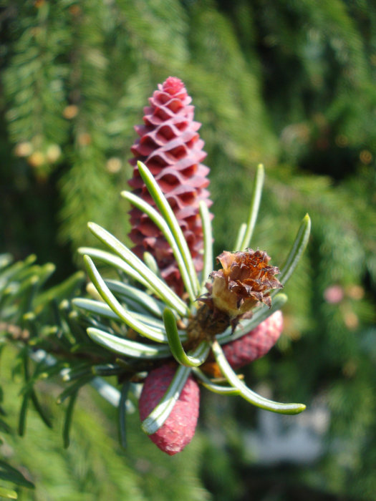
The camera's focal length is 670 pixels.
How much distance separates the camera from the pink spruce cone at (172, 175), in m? 0.095 m or so.
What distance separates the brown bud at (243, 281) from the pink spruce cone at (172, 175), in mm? The distance is about 21 mm.
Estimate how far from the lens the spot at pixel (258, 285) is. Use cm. It's 8.2 cm away.
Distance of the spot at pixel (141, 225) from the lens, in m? Roughly 0.097 m from the viewpoint.
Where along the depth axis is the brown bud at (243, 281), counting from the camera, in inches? About 3.3 in from the camera.
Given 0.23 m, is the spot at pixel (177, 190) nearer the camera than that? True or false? True
